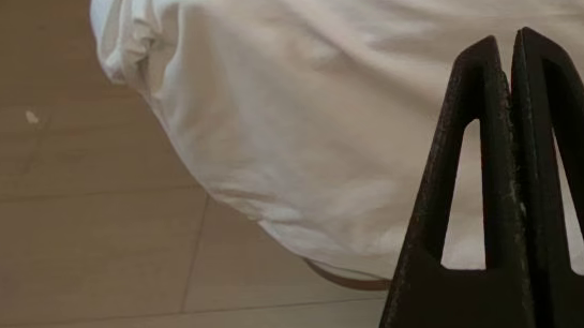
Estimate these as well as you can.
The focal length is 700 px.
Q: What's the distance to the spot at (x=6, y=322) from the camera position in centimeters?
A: About 101.4 centimetres from the camera.
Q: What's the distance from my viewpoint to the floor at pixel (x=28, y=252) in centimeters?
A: I'd say 107.6 centimetres.
